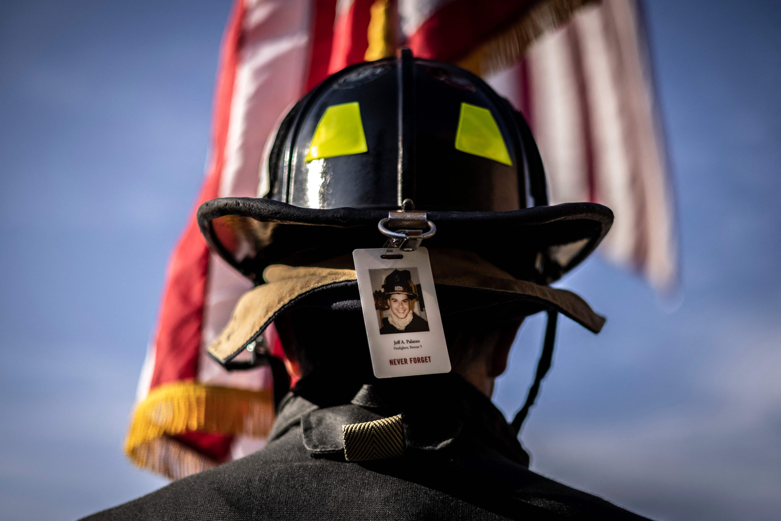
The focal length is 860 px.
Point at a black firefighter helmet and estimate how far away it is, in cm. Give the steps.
Position in the image: (404, 162)
Endpoints: (207, 202), (610, 212)
Span in the image = √((610 - 207)² + (212 - 202)²) = 403 px
Real span ≈ 31.4 cm
Depth = focal length × real span / span in the image = 860 × 31.4 / 403 = 67.0 cm
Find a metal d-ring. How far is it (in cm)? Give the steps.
Position in the image: (406, 235)
Endpoints: (377, 227), (435, 233)
Span in the image = √((435 - 377)² + (233 - 227)²) = 58 px
Real span ≈ 3.8 cm
Depth = focal length × real span / span in the image = 860 × 3.8 / 58 = 56.3 cm
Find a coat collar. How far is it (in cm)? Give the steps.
Position in the image: (407, 398)
Endpoints: (280, 407), (505, 421)
Span in the image = √((505 - 280)² + (421 - 407)²) = 225 px
Real span ≈ 14.9 cm
Depth = focal length × real span / span in the image = 860 × 14.9 / 225 = 57.0 cm
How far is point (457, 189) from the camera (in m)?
0.66
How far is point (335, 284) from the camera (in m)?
0.57
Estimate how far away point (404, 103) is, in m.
0.68
